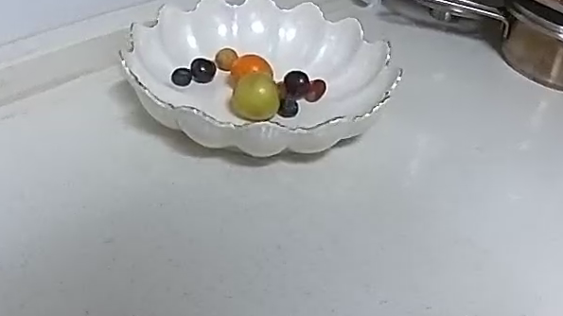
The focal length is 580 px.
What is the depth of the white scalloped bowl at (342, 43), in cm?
59.9
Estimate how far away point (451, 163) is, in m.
0.560
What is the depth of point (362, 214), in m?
0.498
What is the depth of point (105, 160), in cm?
54.6
